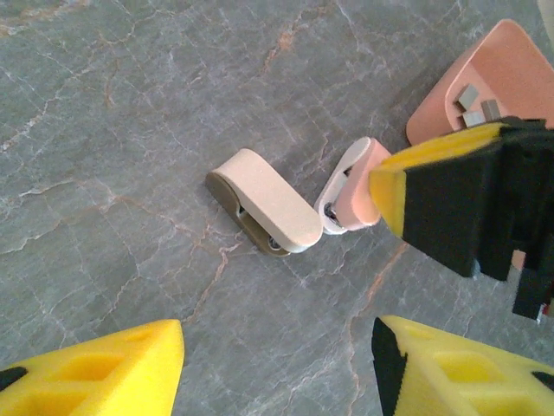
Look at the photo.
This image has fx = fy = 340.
Need depth of the pink-and-white stapler near (351, 186) from the camera. Answer: 7.8 inches
How far away does the point at (166, 187) sit from the point where this was shot? Answer: 7.5 inches
Find which of the table near (130, 130) and the grey staples near (468, 97) lies farther from the camera. Answer: The grey staples
How much more distant than the point at (62, 266) is the tray near (510, 65)? Answer: 4.8 inches
